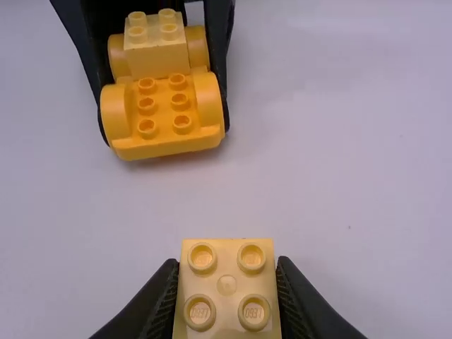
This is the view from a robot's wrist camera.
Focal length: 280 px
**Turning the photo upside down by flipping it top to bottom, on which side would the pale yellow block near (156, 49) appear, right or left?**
left

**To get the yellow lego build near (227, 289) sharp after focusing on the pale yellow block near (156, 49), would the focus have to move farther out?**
no

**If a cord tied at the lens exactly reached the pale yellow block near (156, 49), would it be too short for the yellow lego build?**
no

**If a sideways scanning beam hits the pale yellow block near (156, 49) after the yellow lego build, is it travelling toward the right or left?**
left

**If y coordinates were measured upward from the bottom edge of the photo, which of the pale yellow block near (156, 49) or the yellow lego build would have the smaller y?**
the yellow lego build

